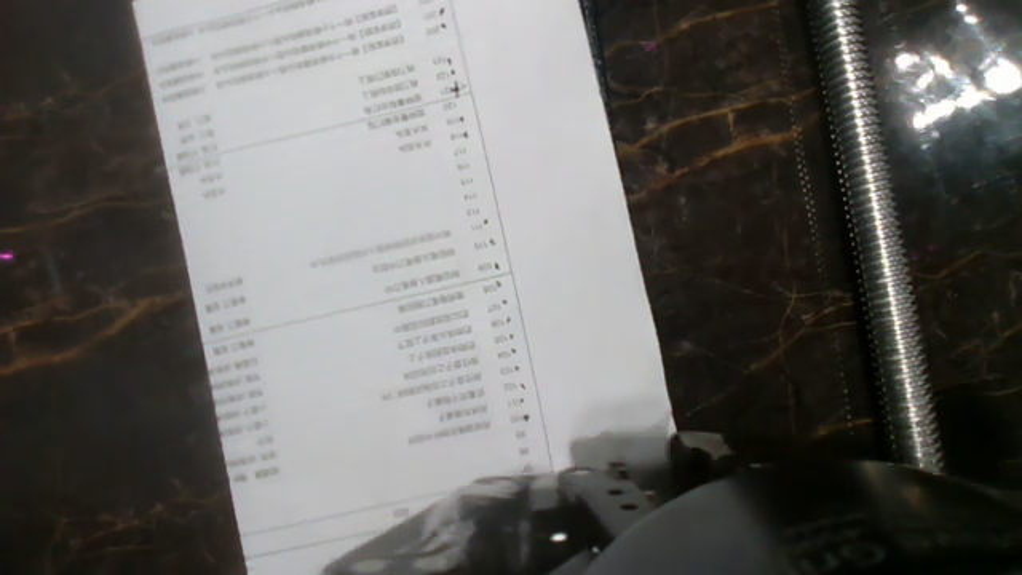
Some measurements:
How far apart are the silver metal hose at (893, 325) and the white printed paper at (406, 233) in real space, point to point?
The Euclidean distance from the silver metal hose at (893, 325) to the white printed paper at (406, 233) measures 0.161 m.
